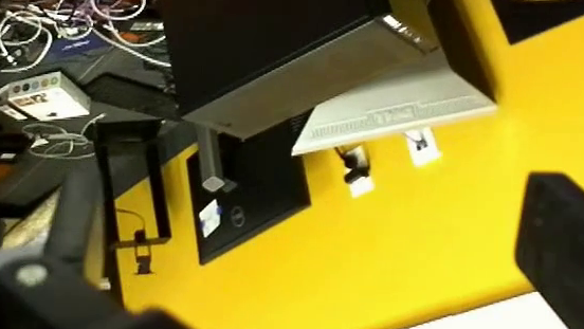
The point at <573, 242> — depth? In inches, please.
5.9 inches
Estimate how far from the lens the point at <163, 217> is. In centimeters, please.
286.1 centimeters
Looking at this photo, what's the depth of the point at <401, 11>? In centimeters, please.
142.3 centimeters
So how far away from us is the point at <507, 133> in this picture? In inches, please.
74.9 inches
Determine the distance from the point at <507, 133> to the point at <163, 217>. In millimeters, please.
1387 millimeters
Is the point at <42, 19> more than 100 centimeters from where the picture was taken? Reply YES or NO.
YES
